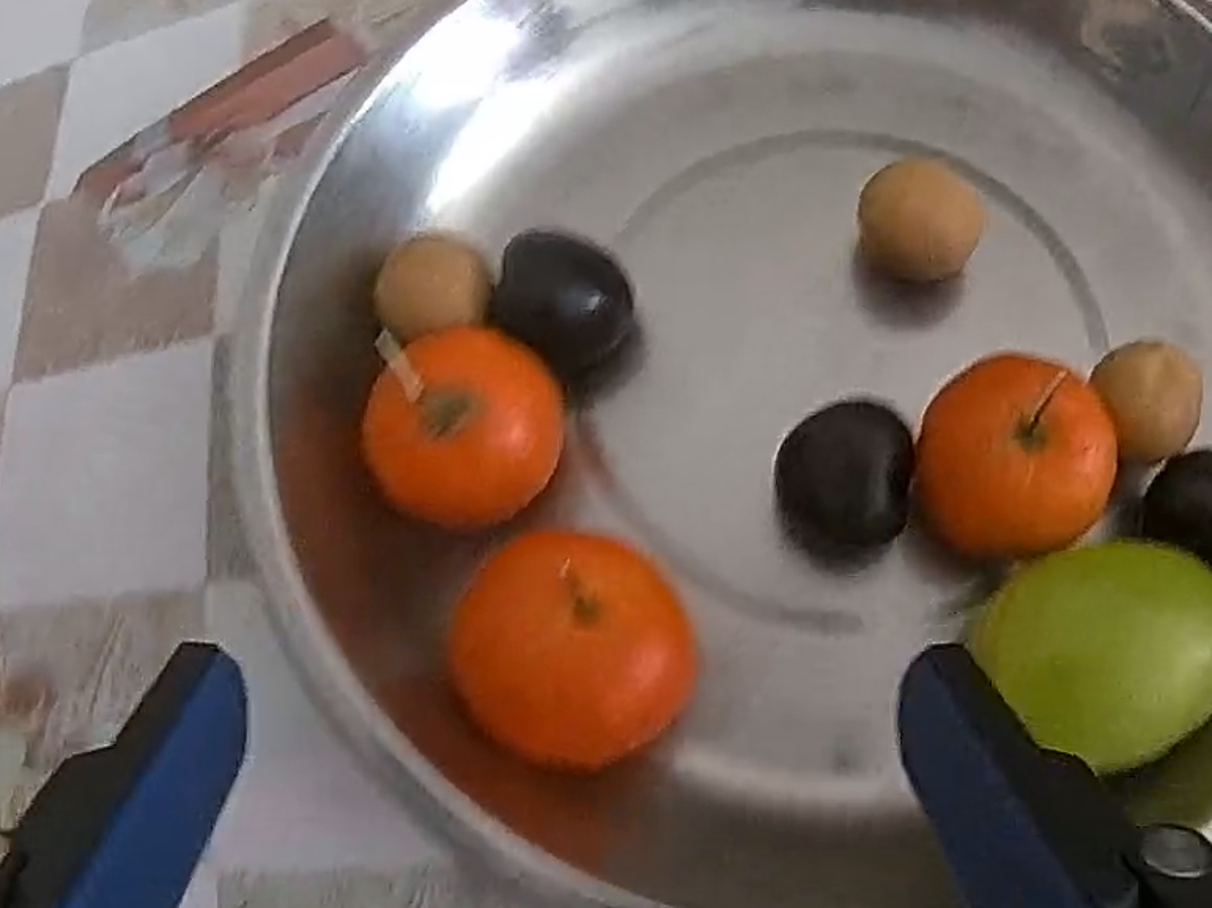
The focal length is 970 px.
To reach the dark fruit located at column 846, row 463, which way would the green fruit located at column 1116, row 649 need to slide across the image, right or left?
left
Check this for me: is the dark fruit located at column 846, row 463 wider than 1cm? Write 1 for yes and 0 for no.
1
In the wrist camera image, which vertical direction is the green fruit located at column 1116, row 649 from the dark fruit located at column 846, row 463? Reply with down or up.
down
